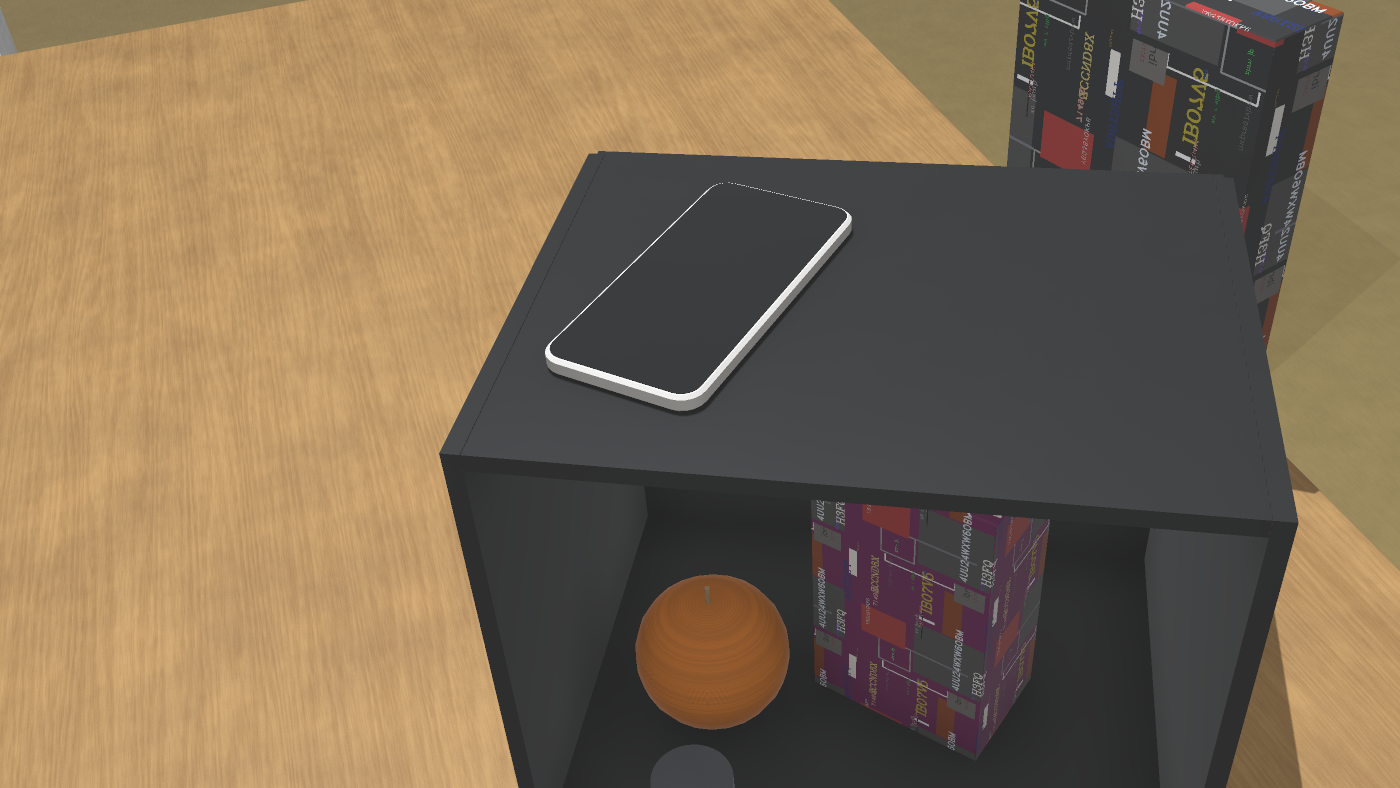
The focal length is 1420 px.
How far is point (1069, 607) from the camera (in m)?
0.775
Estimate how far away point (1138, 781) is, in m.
0.686
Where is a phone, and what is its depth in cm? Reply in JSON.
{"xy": [699, 296], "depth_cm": 58.5}
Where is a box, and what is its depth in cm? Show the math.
Location: (927, 614)
Endpoints: (814, 623), (1034, 641)
Size in the image = √((1034 - 814)² + (641 - 623)²) = 221 px
True size ≈ 10.9 cm
Distance from the camera = focal length · true size / size in the image = 1420 · 10.9 / 221 = 70.0 cm
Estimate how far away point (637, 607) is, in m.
0.795
